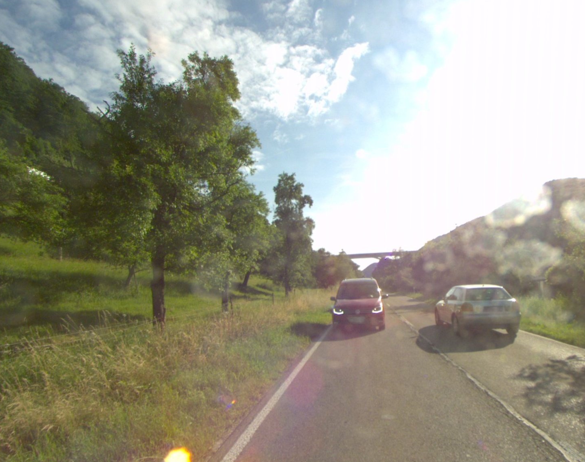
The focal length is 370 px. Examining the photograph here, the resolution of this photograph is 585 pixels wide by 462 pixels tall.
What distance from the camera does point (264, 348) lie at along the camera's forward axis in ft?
29.2

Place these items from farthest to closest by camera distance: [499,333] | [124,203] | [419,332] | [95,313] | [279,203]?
[279,203] > [95,313] > [419,332] > [124,203] > [499,333]

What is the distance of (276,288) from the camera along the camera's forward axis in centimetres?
3884

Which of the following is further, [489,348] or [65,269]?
[65,269]

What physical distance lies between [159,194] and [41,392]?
5405mm

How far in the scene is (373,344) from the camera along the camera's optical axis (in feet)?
31.3

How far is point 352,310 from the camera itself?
37.7 feet

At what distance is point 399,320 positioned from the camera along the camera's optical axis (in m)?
15.1

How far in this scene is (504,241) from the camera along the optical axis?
2458 cm

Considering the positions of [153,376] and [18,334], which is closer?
[153,376]

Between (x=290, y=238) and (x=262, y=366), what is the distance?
21663 millimetres

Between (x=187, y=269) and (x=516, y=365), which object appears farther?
(x=187, y=269)

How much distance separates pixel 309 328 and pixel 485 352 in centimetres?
660

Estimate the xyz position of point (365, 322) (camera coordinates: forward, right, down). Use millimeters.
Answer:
(11344, 2391, 2921)

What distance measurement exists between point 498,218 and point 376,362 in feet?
81.2

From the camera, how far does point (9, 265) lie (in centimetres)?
1969

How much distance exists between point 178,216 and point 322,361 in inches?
238

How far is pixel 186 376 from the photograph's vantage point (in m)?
5.73

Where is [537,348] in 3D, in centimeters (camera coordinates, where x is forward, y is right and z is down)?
(736, 564, 263)

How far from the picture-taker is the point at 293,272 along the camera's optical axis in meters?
28.2

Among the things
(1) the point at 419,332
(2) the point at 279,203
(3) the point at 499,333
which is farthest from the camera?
(2) the point at 279,203

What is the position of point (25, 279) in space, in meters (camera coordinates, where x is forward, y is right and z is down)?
(16.43, -10.26, 2.11)

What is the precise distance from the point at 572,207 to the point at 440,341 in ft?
18.6
